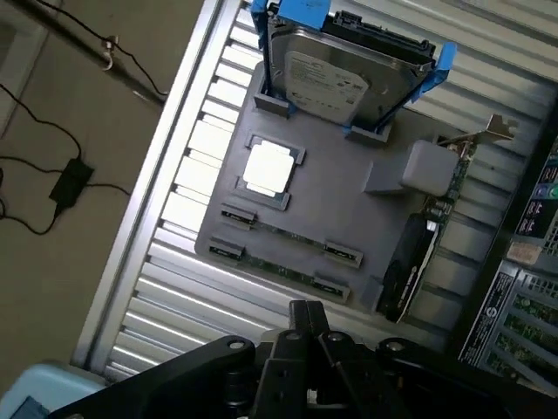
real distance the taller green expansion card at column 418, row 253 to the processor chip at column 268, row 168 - 155 mm
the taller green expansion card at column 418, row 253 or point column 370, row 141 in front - The taller green expansion card at column 418, row 253
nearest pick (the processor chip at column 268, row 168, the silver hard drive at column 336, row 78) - The silver hard drive
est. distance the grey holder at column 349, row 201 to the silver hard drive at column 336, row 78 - 137 mm
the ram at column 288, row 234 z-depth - 347 mm
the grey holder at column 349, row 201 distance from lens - 345 mm
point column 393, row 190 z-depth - 257 mm
